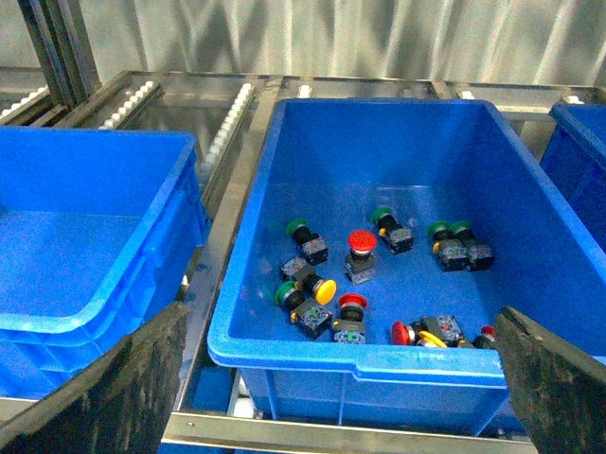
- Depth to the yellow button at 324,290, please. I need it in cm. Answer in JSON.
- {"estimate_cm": 50.4}
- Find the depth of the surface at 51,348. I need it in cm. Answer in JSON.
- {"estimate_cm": 31.4}
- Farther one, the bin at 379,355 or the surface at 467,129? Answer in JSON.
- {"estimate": "surface at 467,129"}
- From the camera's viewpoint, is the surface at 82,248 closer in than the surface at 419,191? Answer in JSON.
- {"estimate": true}
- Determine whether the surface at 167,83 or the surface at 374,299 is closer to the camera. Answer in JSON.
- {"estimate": "surface at 374,299"}
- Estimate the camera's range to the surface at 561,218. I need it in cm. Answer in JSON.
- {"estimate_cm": 39.2}
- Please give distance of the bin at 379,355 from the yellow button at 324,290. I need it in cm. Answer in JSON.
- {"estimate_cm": 22.6}
